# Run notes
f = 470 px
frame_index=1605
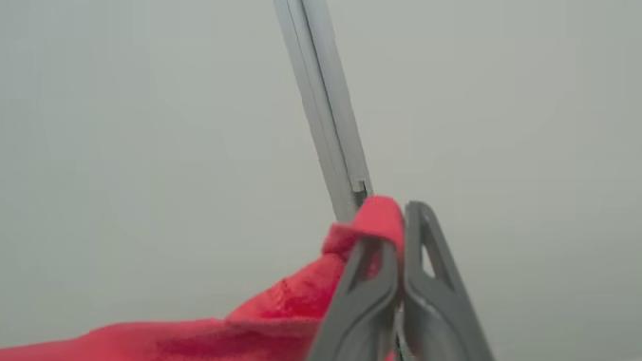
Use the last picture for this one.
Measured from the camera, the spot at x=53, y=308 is 92 cm away.
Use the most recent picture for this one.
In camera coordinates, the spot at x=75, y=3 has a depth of 77 cm.
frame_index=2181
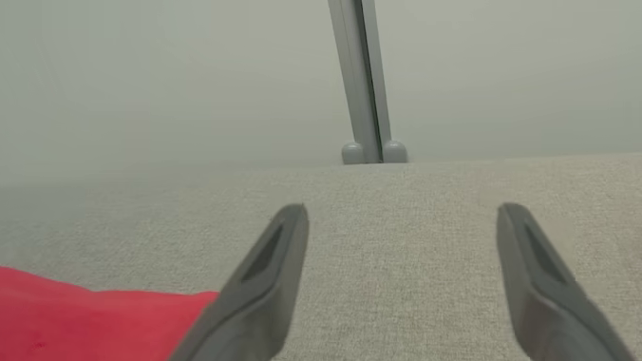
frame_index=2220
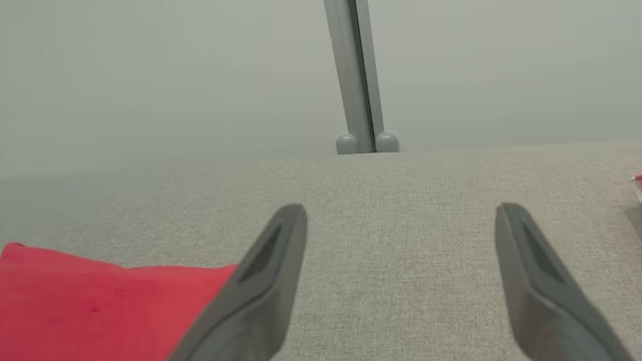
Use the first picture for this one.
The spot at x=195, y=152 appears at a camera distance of 77 cm.
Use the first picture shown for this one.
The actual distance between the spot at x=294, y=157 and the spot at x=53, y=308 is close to 55 cm.
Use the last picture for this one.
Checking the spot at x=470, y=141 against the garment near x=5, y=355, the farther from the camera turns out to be the spot at x=470, y=141.
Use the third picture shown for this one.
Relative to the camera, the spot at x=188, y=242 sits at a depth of 39 cm.
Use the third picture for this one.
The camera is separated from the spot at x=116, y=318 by 30 cm.
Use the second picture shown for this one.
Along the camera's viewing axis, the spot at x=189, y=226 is 40 cm out.
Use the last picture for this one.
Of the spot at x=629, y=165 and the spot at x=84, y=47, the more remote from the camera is the spot at x=84, y=47.
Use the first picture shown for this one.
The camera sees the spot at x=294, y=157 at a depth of 73 cm.
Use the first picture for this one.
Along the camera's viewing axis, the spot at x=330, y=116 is 70 cm out.
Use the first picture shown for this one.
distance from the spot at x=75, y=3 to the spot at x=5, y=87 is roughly 20 cm
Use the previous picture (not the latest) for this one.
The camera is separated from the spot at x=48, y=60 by 88 cm.
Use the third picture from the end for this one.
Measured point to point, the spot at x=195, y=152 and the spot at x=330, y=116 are 23 cm apart.
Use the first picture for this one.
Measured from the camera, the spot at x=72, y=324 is 92 cm away.
